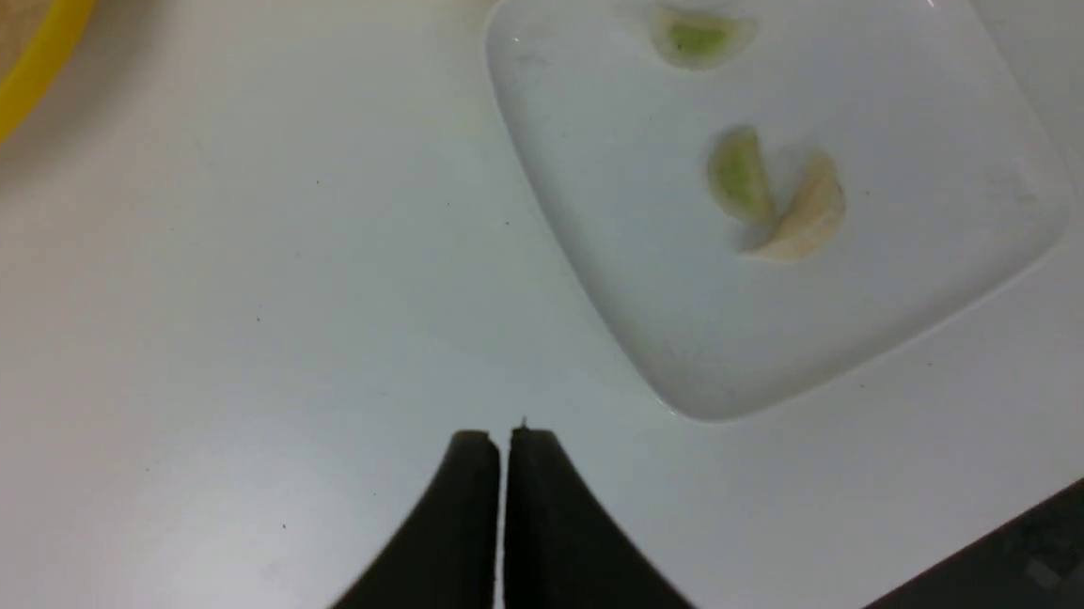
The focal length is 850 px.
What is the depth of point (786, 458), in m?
0.40
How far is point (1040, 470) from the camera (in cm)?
41.4
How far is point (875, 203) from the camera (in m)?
0.42
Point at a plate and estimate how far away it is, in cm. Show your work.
Pixel: (916, 243)
Opposite edges: (561, 245), (977, 19)
Size in pixels = sqrt((977 - 561)^2 + (245 - 19)^2) = 473 px
Real size ≈ 23.8 cm
Depth = focal length * real size / size in pixels = 850 * 23.8 / 473 = 42.8 cm
